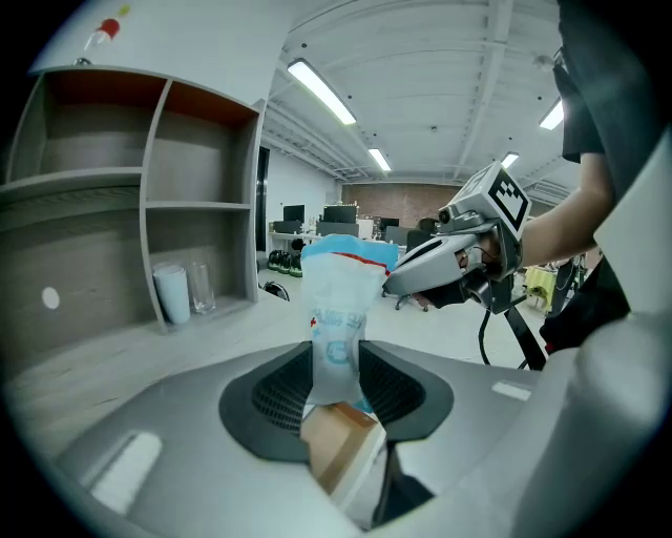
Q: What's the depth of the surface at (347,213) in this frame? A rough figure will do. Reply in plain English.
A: Judging by eye, the surface at (347,213) is 2.5 meters from the camera.
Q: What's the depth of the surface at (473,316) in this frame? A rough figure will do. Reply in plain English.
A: Judging by eye, the surface at (473,316) is 1.6 meters from the camera.
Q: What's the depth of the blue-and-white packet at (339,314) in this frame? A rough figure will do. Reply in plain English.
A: Judging by eye, the blue-and-white packet at (339,314) is 0.1 meters from the camera.
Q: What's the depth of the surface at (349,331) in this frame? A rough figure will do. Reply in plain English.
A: Judging by eye, the surface at (349,331) is 0.1 meters from the camera.
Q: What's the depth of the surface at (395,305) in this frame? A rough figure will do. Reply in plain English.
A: Judging by eye, the surface at (395,305) is 2.0 meters from the camera.
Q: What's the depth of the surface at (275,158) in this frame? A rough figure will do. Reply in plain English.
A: Judging by eye, the surface at (275,158) is 3.2 meters from the camera.
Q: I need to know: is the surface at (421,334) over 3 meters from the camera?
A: no
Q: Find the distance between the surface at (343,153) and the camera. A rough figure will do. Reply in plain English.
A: The camera is separated from the surface at (343,153) by 3.4 meters.
